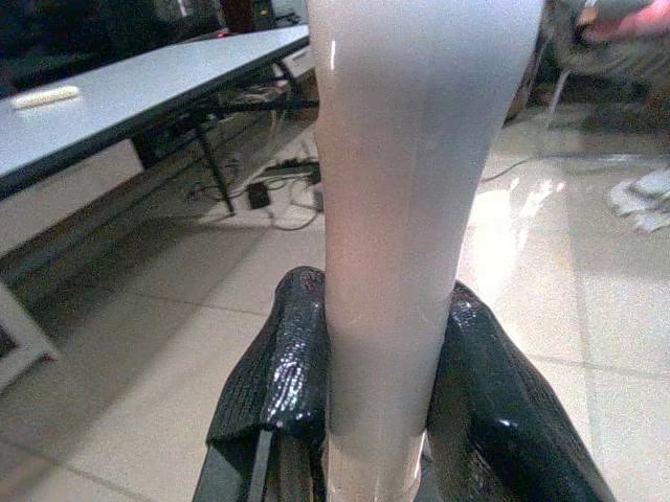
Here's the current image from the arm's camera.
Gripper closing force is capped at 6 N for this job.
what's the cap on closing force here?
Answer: The closing force is capped at 6 N.
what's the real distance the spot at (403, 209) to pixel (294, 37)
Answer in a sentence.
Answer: distance from the spot at (403, 209) to pixel (294, 37) is roughly 1.062 metres
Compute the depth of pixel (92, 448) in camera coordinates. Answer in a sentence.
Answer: From the viewpoint of this photo, pixel (92, 448) is 0.884 metres away.
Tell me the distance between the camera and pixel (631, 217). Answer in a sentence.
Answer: The distance between the lens and pixel (631, 217) is 1.195 metres.
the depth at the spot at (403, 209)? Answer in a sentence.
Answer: In this image, the depth of the spot at (403, 209) is roughly 0.056 metres.
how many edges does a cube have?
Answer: A cube has 12 edges.
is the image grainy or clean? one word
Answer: Grainy
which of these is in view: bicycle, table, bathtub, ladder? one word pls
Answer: Table
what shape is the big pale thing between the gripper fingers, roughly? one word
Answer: Cylinder
